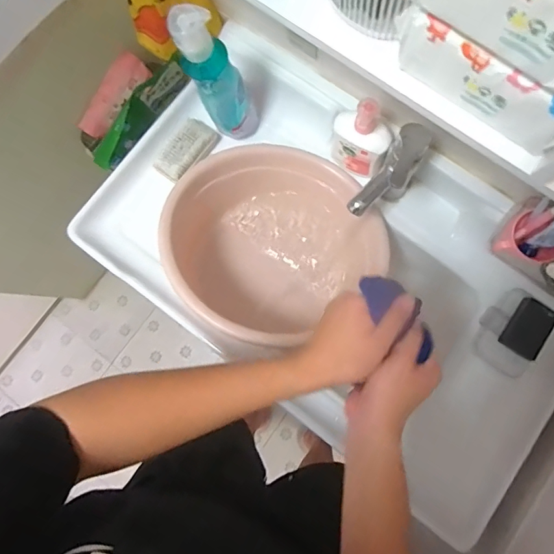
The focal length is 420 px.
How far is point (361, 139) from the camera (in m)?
0.657
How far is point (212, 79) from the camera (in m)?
0.619
